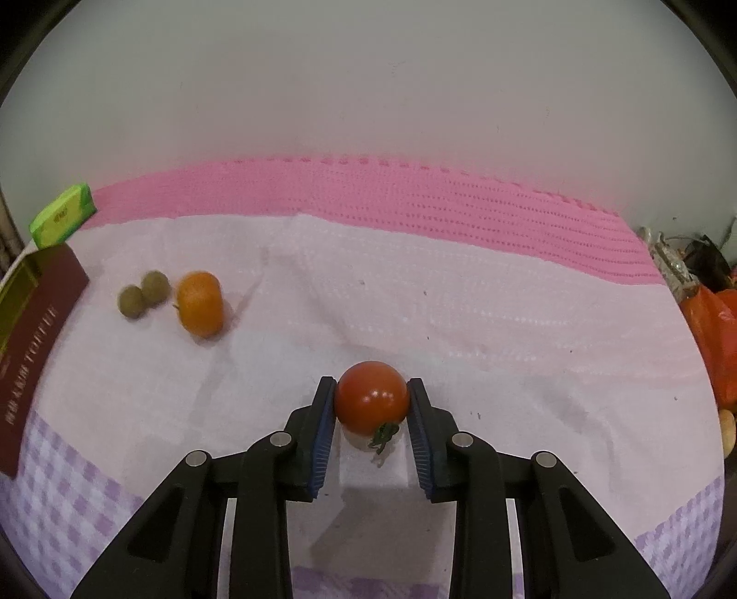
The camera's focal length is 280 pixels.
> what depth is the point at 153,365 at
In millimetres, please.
142 mm
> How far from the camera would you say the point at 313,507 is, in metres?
0.105 m
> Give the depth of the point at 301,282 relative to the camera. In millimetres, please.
186 mm
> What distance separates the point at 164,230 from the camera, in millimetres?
234 mm
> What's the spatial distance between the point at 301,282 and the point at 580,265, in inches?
10.6 in
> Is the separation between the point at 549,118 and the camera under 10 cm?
no
